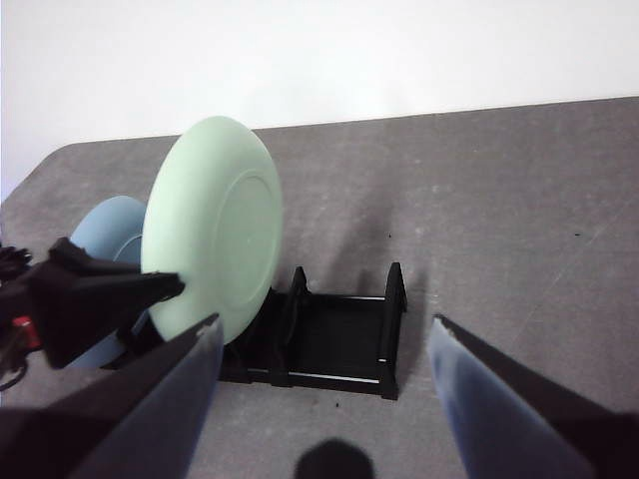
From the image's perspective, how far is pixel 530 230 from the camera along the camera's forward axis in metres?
0.566

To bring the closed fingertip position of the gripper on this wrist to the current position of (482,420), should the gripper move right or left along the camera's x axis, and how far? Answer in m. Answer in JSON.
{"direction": "right", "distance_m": 0.034}

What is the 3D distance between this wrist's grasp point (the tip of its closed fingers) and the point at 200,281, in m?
0.231

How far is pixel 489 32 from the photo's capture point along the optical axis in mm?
679

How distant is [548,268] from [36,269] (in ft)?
1.648

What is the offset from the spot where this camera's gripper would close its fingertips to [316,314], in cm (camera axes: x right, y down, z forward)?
(-1.4, 6.7, 41.2)

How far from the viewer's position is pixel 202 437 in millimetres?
479

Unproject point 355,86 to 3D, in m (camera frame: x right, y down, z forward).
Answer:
(0.050, -0.265, 0.786)

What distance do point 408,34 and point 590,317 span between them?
1.600 ft

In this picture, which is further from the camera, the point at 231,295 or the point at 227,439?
the point at 227,439

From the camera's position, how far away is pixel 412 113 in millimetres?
801

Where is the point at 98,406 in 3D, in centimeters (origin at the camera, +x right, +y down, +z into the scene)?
(-4.0, 2.9, 7.8)

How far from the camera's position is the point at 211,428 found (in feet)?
1.586

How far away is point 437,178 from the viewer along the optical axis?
0.670m

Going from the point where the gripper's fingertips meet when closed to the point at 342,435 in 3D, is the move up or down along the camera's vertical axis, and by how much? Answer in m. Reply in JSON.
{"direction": "down", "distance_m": 0.170}

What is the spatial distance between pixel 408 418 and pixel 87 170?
80.5 cm

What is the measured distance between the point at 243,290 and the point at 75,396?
325mm

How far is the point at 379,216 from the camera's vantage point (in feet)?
2.119

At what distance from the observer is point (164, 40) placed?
31.23 inches

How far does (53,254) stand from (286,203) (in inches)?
16.24

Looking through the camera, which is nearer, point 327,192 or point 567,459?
point 567,459

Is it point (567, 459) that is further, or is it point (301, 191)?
point (301, 191)

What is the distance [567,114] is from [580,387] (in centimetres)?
45.3

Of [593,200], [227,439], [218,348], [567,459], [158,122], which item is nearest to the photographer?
[567,459]

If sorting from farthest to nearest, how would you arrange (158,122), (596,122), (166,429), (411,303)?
(158,122), (596,122), (411,303), (166,429)

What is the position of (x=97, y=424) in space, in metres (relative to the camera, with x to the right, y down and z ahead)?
(-0.036, 0.029, 0.070)

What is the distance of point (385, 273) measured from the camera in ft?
1.882
